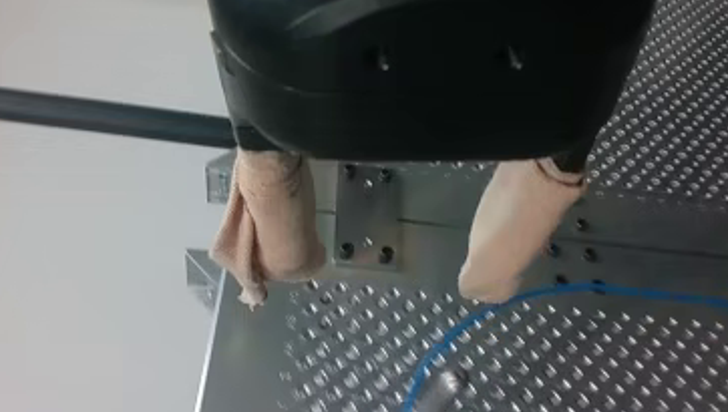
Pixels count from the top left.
<question>Say the depth of the post located at (437, 392).
Options: 25.2 cm | 42.9 cm | 73.2 cm</question>
<answer>25.2 cm</answer>
<question>Next: point (634, 135) or point (35, 368), which is closer to the camera?
Options: point (35, 368) | point (634, 135)</question>
<answer>point (35, 368)</answer>
<question>Are the camera and point (131, 45) separated by more than 90 cm?
Options: Yes | No</question>
<answer>No</answer>
<question>Has point (722, 240) got more than 110 cm of space between it and the camera?
Options: No | Yes</question>
<answer>No</answer>
<question>Which is nearest the camera out of point (401, 199) and point (664, 165)?
Options: point (664, 165) | point (401, 199)</question>
<answer>point (401, 199)</answer>
<question>Distance from the post located at (437, 392) to point (131, 45)?
Options: 25.9 cm | 7.1 cm | 49.5 cm | 13.5 cm</question>
<answer>49.5 cm</answer>
<question>Can you tell how far point (409, 242) is from the camera?
Options: 47.9 cm | 32.1 cm</question>
<answer>47.9 cm</answer>
<question>How far off is point (35, 368) from point (409, 242)?
Options: 50.5 cm | 14.6 cm | 27.2 cm | 7.9 cm</question>
<answer>27.2 cm</answer>
